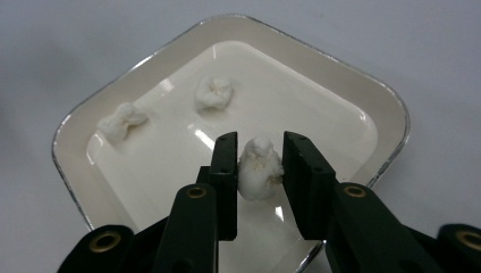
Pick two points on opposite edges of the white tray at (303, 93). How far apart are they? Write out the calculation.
Real size ≈ 18.0 cm
Edges: (54, 147), (382, 83)
Size in pixels = √((382 - 54)² + (147 - 83)²) = 334 px
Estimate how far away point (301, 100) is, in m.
0.148
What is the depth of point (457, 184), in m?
0.113
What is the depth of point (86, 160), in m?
0.146
